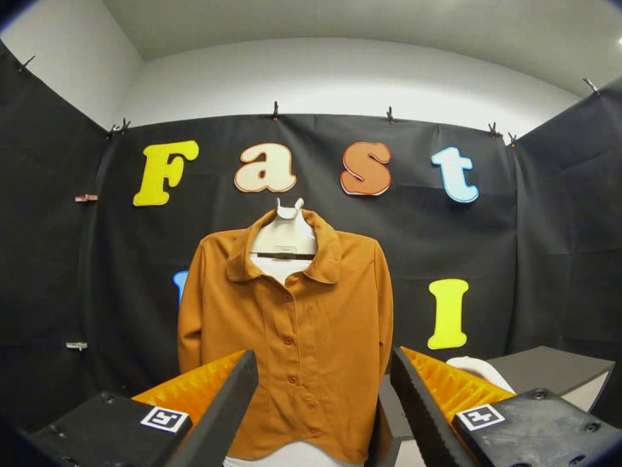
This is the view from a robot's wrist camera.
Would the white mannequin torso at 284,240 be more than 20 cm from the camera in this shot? yes
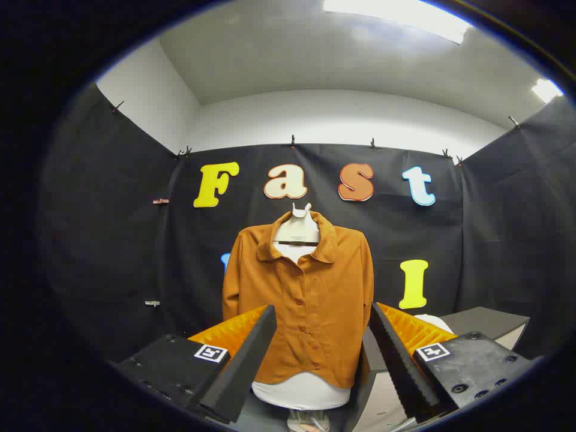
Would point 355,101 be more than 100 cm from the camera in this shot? yes
